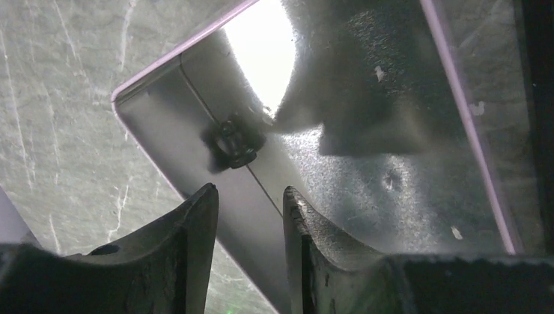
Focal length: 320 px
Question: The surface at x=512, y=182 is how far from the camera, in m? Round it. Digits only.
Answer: 0.14

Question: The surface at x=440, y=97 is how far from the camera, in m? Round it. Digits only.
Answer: 0.13

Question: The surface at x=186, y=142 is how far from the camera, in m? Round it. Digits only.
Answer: 0.15

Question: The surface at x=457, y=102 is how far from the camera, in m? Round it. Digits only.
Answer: 0.12

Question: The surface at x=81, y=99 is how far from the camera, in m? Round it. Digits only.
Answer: 0.21

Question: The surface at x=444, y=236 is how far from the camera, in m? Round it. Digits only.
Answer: 0.17

